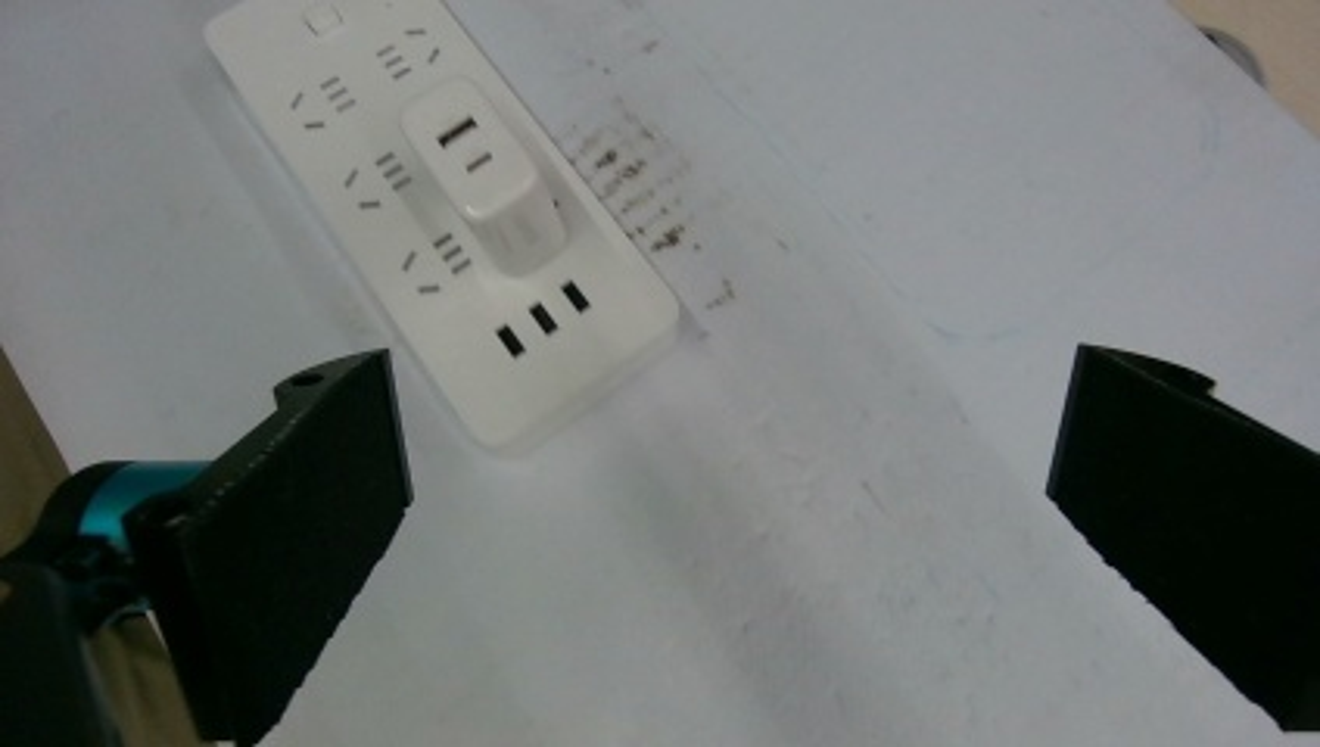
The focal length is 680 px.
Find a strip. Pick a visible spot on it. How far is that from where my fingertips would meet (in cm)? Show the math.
Where the fingertips would meet: pixel (712, 412), depth ≈ 11.2 cm
Strip: pixel (452, 247), depth ≈ 24.6 cm
Forward = object depth - fingertip depth = 24.6 - 11.2 = 13.4 cm
Right of the fingertips ≈ -8.4 cm
Down from the fingertips ≈ -5.2 cm
Straight-line distance = √(forward² + right² + down²) = √(13.4² + (-8.4)² + (-5.2)²) = 16.6 cm
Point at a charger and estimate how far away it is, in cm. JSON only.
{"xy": [480, 188], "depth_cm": 21.4}
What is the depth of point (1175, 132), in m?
0.297
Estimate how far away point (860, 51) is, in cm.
30.6
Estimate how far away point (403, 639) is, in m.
0.237
